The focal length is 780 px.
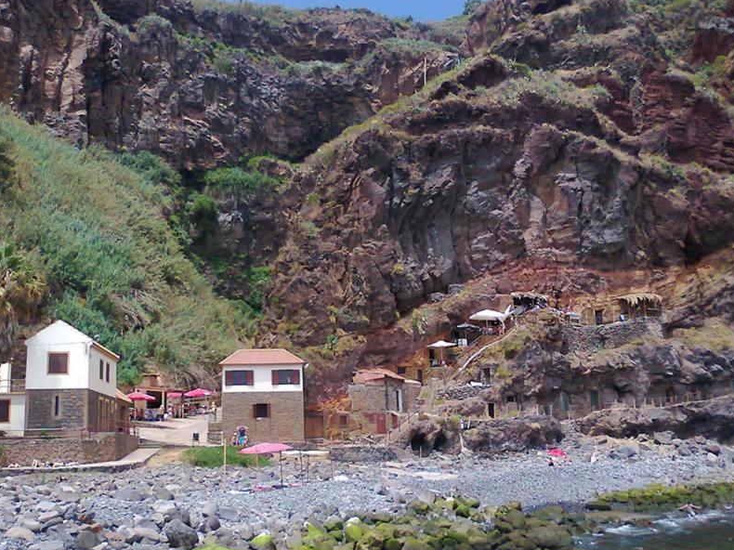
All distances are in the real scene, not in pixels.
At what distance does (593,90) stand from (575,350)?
82.3ft

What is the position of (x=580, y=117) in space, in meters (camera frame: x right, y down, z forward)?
(16.94, -12.51, 61.70)

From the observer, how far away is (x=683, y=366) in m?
50.2

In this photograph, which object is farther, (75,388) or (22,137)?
(22,137)

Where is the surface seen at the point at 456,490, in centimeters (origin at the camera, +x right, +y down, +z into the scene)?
(365, 877, 3151)

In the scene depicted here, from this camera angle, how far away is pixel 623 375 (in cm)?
4923

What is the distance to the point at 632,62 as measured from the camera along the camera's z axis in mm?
65272

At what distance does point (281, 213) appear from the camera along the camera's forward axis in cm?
6869

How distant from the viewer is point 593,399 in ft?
161

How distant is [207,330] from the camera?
191 ft

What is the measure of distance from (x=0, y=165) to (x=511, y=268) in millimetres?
37299

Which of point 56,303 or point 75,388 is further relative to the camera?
point 56,303

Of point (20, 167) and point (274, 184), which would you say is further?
point (274, 184)

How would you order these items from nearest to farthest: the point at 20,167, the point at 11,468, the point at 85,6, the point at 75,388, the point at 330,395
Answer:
the point at 11,468
the point at 75,388
the point at 330,395
the point at 20,167
the point at 85,6

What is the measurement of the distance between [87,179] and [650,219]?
1768 inches

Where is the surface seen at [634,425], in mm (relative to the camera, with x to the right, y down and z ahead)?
(16336, 9234, 47300)

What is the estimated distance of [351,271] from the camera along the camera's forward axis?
2110 inches

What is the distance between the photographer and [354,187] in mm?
56878

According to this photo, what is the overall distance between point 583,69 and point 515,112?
32.5 feet

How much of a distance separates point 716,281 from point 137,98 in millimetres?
50741

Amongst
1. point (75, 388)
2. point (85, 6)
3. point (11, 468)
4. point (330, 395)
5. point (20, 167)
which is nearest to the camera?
point (11, 468)

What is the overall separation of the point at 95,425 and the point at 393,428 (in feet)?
50.6

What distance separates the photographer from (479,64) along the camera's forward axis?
63282mm
